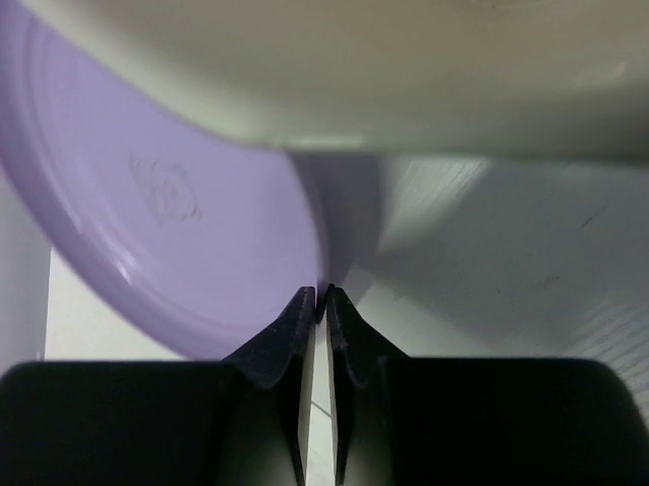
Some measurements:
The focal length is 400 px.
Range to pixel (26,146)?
22.8 centimeters
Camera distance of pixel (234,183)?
18.8 centimeters
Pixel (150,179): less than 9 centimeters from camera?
no
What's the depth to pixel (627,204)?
10.4 centimeters
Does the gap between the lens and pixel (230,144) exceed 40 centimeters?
no
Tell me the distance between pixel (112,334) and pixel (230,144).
24.7 centimeters
